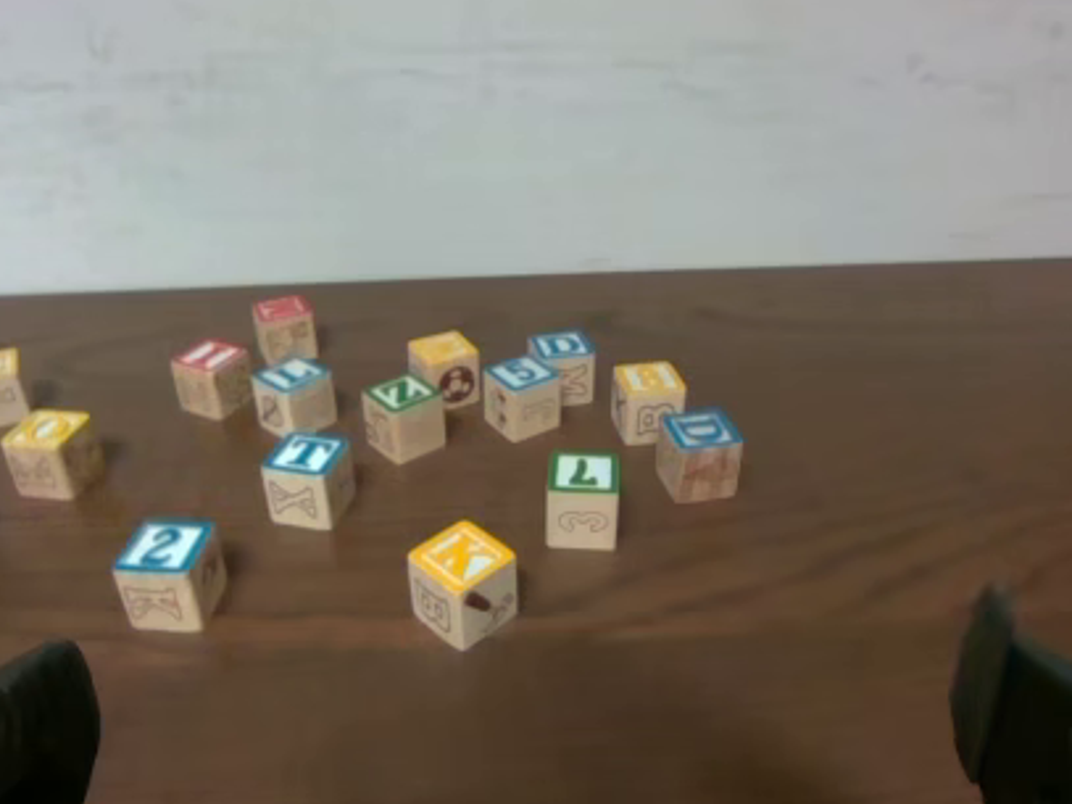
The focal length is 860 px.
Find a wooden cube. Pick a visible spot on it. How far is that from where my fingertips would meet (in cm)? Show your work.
Where the fingertips would meet: pixel (516, 721), depth: about 9.5 cm
Wooden cube: pixel (464, 604), depth: about 30.4 cm
Ahead = object depth - fingertip depth = 30.4 - 9.5 = 20.9 cm
Right of the fingertips: about -1.9 cm
Down from the fingertips: about 3.5 cm
Distance = sqrt(ahead^2 + right^2 + down^2) = sqrt(20.9^2 + (-1.9)^2 + 3.5^2) = 21.3 cm
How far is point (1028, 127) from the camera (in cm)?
59.4
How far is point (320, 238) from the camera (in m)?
0.598
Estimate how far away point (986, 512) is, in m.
0.378
